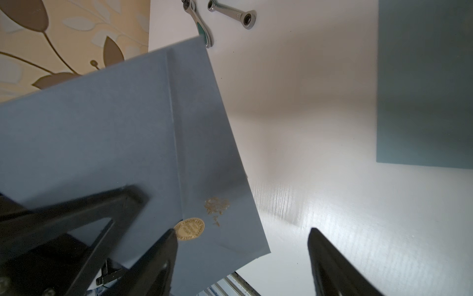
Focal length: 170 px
the envelope @ <102, 128> alignment move from the tool axis ... 71 millimetres left, 57 millimetres up.
the round gold seal @ <189, 229> left-right offset from the jaws ... 43 millimetres left.
TCP to the round gold seal @ <189, 229> along tool axis ... 31 millimetres.
forward TCP travel left to the envelope @ <102, 128> ... 16 millimetres.
